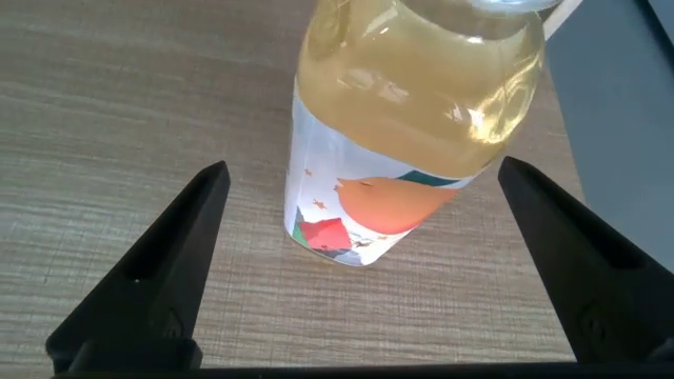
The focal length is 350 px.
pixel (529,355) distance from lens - 0.201 metres
